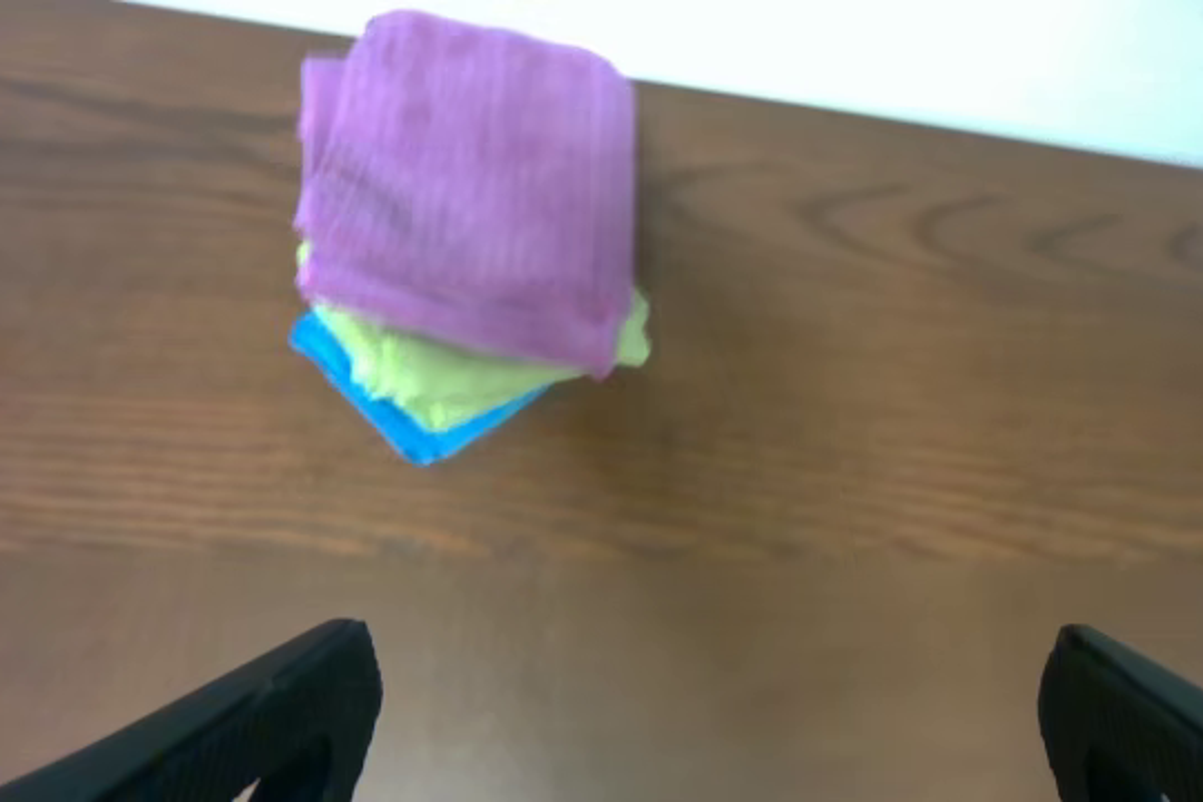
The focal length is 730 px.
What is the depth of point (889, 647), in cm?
43.0
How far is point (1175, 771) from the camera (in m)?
0.068
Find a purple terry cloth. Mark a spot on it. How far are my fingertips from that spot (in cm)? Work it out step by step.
Where the fingertips would meet: pixel (696, 658), depth: about 9.5 cm
Purple terry cloth: pixel (466, 199), depth: about 32.6 cm
Forward = object depth - fingertip depth = 32.6 - 9.5 = 23.1 cm
Right of the fingertips: about -10.6 cm
Down from the fingertips: about -12.5 cm
Distance = sqrt(forward^2 + right^2 + down^2) = sqrt(23.1^2 + (-10.6)^2 + (-12.5)^2) = 28.3 cm
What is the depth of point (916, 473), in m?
0.474
